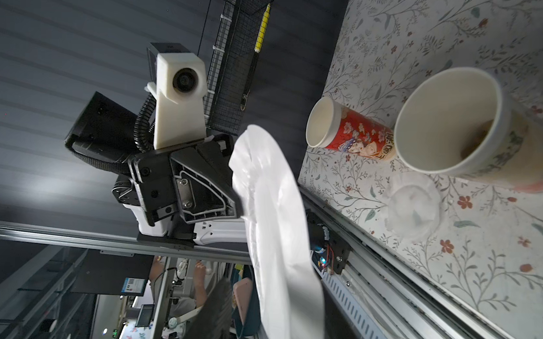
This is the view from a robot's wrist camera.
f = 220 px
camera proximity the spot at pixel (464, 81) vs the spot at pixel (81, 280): the spot at pixel (464, 81)
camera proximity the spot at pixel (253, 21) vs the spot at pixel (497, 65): the spot at pixel (497, 65)
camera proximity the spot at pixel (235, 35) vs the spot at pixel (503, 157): the spot at pixel (503, 157)
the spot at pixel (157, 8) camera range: 615 mm
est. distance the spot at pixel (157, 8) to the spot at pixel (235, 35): 221 mm
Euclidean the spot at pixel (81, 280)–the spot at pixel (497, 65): 1206 mm
